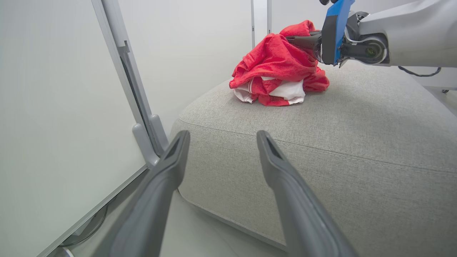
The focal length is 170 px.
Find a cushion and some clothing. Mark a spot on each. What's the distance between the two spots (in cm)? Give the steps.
Cushion: at (365, 139), depth ≈ 23.5 cm
Clothing: at (278, 67), depth ≈ 29.9 cm
Offset in the image plane ≈ 15.7 cm
Depth offset = 29.9 - 23.5 = 6.4 cm
Straight-line distance = √(offset in the image plane² + depth offset²) = √(15.7² + 6.4²) = 17.0 cm
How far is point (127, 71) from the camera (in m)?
0.55
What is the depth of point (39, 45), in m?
0.35
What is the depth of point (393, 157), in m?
0.21
